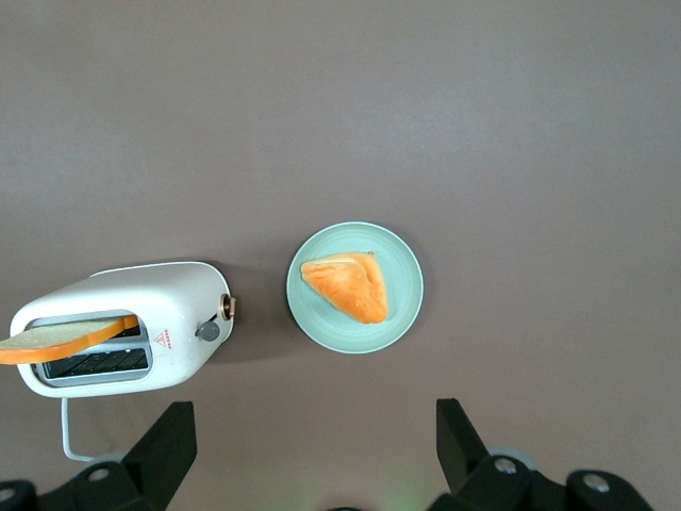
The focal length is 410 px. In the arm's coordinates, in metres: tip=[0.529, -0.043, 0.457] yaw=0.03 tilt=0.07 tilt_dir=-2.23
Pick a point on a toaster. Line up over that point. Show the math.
Toaster: pixel (181, 302)
Going straight down, the gripper lands at: (352, 237)
Error right in the picture: about -0.199 m
Error up in the picture: about -0.055 m
Picture right, in the arm's axes = (cos(yaw), sin(yaw)) = (cos(0.03), sin(0.03)) = (1.000, 0.030)
Picture up, in the arm's axes = (-sin(yaw), cos(yaw)) = (-0.030, 1.000)
Move = error right * picture right + error up * picture up = -0.199 * (1.000, 0.030) + (-0.055) * (-0.030, 1.000) = (-0.197, -0.061) m
Goal = tip + move = (0.529, -0.043) + (-0.197, -0.061) = (0.332, -0.104) m
Length of the move = sqrt((-0.197)^2 + (-0.061)^2) = 0.206 m
Lined up before the move (within 0.02 m)? 0.206 >= 0.02, so no
